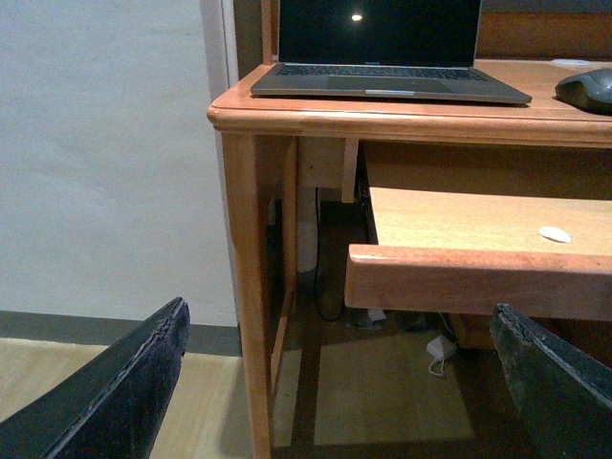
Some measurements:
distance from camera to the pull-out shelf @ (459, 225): 34.2 centimetres
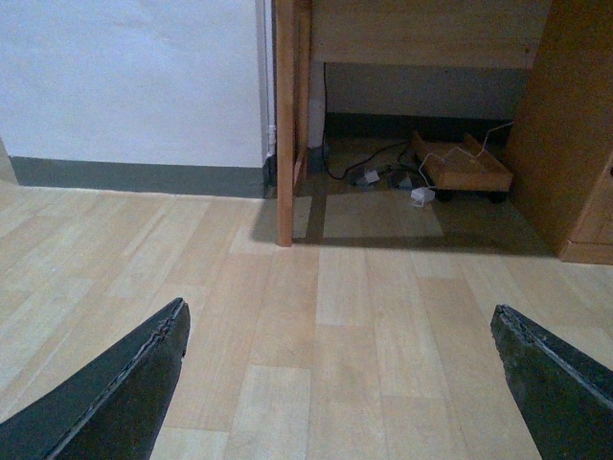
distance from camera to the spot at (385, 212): 122.8 centimetres
